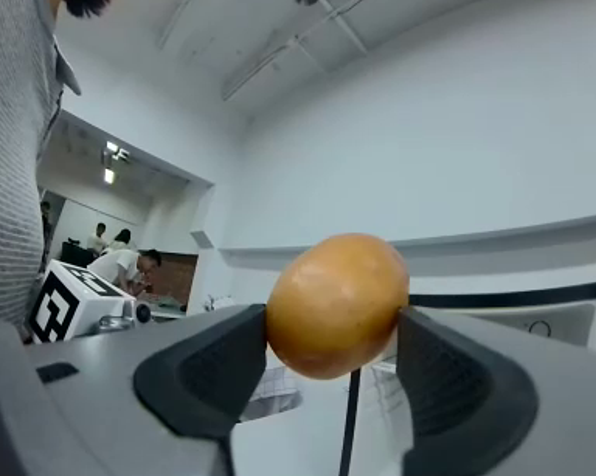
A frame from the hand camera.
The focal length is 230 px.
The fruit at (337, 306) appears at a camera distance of 4 in.
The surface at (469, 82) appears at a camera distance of 38 in.
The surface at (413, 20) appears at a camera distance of 53 in.
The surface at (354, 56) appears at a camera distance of 74 in.
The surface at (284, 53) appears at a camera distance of 79 in.
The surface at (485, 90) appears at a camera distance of 36 in.
